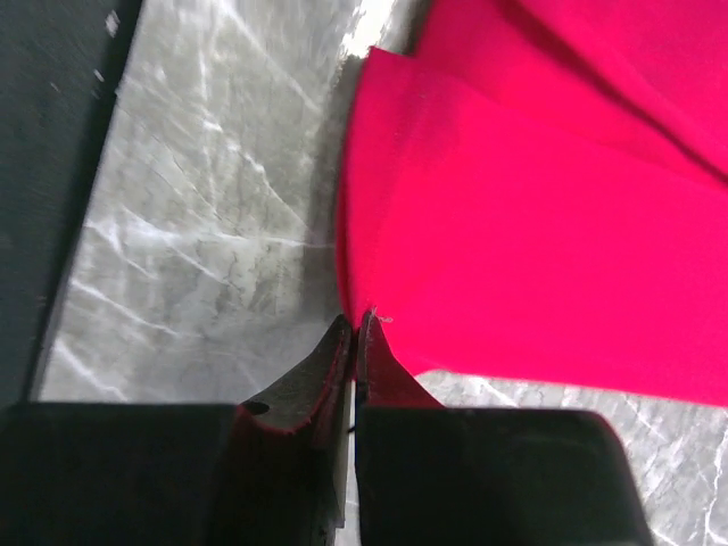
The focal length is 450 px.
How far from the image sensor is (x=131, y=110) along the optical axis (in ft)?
0.389

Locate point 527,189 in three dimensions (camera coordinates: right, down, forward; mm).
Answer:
(55, -29, 160)

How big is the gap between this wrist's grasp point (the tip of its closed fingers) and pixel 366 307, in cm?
0.7

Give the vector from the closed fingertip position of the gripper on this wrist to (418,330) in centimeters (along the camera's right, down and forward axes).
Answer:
(2.1, 0.3, 1.1)

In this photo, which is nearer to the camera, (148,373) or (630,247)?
(148,373)

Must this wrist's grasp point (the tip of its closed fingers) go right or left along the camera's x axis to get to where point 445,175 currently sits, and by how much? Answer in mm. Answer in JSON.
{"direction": "right", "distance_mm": 29}

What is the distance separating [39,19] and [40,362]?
9.4cm

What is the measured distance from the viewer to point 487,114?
147mm

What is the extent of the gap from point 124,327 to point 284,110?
0.271 ft

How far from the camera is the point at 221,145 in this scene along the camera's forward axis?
0.421ft

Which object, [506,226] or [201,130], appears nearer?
[201,130]

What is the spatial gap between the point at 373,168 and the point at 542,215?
68 mm

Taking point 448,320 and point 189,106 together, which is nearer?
point 189,106

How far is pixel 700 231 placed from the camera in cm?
19.0

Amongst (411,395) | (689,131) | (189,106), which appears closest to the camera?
(411,395)

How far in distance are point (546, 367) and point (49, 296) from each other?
183 millimetres

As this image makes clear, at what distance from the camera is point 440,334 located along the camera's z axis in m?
0.164

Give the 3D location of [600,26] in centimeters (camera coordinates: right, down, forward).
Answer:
(7.6, -8.2, 14.9)

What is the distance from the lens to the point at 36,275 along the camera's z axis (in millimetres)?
124

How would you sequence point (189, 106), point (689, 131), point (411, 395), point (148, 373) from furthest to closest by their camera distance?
1. point (689, 131)
2. point (148, 373)
3. point (189, 106)
4. point (411, 395)

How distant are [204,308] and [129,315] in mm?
22

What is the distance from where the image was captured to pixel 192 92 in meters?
0.121

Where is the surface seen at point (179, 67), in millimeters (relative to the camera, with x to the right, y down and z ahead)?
(-52, -54, 118)

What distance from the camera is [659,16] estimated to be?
0.154 metres

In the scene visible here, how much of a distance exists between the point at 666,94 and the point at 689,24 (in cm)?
2.4

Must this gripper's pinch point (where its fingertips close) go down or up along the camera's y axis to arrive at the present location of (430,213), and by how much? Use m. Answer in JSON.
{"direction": "up", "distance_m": 0.038}

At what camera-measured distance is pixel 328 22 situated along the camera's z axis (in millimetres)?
125
